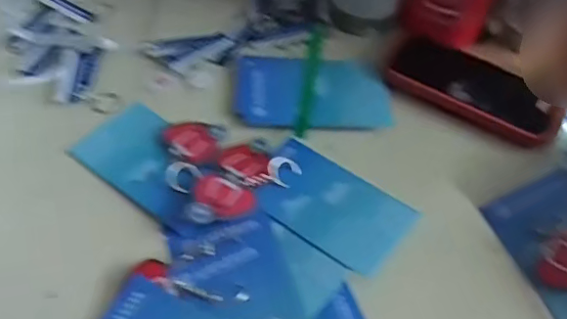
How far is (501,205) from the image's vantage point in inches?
18.21

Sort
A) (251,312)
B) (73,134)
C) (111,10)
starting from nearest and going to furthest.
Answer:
(251,312) < (73,134) < (111,10)

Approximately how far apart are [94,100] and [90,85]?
0.071 feet

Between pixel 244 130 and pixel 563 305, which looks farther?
pixel 244 130

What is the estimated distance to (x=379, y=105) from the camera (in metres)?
0.537

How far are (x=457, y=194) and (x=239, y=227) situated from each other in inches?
7.66

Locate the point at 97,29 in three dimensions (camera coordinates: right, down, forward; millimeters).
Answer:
(-192, -134, 573)

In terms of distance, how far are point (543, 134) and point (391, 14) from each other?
202 millimetres

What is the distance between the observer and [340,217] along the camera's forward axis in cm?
43.9

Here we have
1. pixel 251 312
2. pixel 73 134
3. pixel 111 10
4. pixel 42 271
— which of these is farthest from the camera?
pixel 111 10

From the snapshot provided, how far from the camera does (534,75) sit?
2.137ft

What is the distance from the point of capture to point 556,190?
0.459 meters

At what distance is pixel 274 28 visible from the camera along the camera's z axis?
59.9 cm

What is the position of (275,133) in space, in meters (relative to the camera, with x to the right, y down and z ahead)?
(-0.007, -0.023, 0.501)

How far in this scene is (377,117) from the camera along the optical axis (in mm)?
530

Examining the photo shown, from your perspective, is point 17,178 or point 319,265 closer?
point 319,265

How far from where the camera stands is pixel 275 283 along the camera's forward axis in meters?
0.392

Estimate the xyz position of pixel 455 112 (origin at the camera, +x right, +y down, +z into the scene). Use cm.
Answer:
(16.1, -4.5, 52.4)

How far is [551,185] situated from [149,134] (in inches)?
13.58

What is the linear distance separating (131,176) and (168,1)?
247mm

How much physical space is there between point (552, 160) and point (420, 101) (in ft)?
0.424

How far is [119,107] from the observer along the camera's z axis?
0.511 m

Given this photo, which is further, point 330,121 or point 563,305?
point 330,121
